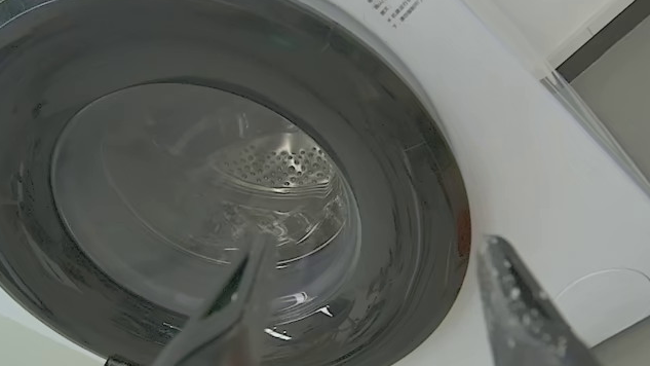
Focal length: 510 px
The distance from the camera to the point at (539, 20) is 1.00 metres.
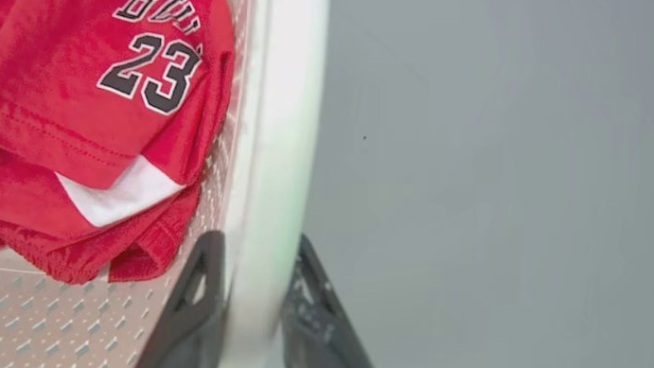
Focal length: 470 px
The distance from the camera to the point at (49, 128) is 0.17 metres.
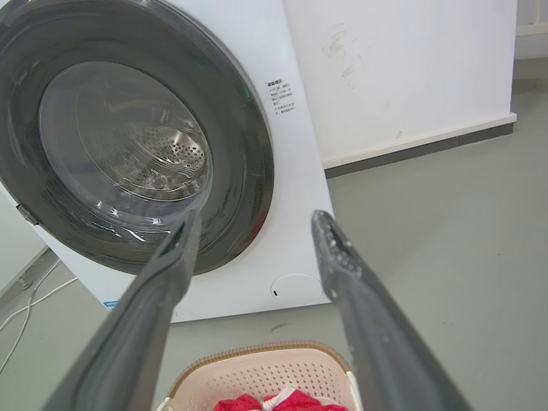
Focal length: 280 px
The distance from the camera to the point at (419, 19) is 0.86 metres.
